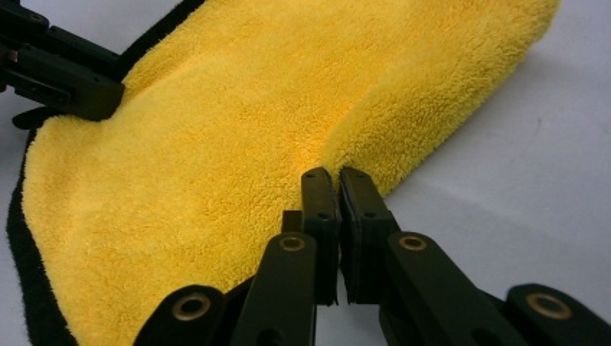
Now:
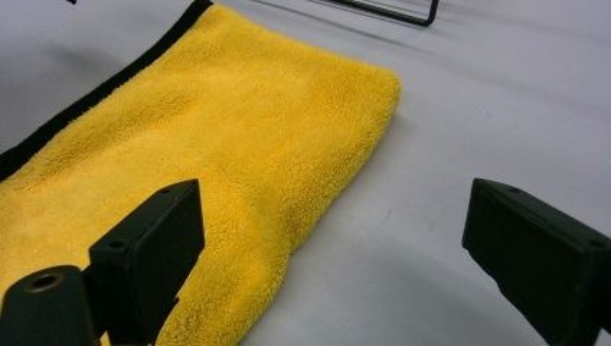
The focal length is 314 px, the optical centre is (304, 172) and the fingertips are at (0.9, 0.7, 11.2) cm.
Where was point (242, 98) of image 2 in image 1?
[326, 21]
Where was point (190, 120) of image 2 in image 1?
[261, 44]
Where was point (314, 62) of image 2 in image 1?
out of view
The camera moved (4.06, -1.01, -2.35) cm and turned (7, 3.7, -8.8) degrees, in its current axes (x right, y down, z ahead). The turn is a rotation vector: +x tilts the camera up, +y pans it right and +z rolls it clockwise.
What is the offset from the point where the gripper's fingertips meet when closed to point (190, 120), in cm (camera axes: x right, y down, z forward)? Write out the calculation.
Same point in image 1: (261, 44)
Lens distortion: small
Without the rotation = (261, 44) rotated by (-7, -3.7, 8.8) degrees = (259, 79)
Parallax in x = 259 - 190 = 69 px
Pixels from centre = 259 - 304 = -45 px
Depth = (focal length × move right - pixels from centre × move ahead) / parallax = (314 × 4.06 - (-45) × (-2.35)) / 69 = (1274.84 - 105.75) / 69 = 1169.09 / 69 = 16.9 cm
Right of the camera = (x - centre x) × depth / focal length = (190 - 304) × 16.9 / 314 = -6.1 cm
Down from the camera = (y - centre y) × depth / focal length = (120 - 172) × 16.9 / 314 = -2.8 cm
From the fingertips = (right, down, depth) - fingertips = (-6.1, -2.8, 16.9) - (0.9, 0.7, 11.2) = (-7.0, -3.5, 5.7) cm
Between the fingers? no
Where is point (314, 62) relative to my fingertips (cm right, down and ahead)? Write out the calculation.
Same point in image 1: out of view, so can't triangulate
Depth ≈ 17.8 cm
Right of the camera = (x - centre x) × depth / focal length = (314 - 304) × 17.8 / 314 = 0.6 cm
Down from the camera = (y - centre y) × depth / focal length = (62 - 172) × 17.8 / 314 = -6.2 cm
From the fingertips = (right, down, depth) - fingertips = (0.6, -6.2, 17.8) - (0.9, 0.7, 11.2) = (-0.3, -6.9, 6.6) cm
Between the fingers? no
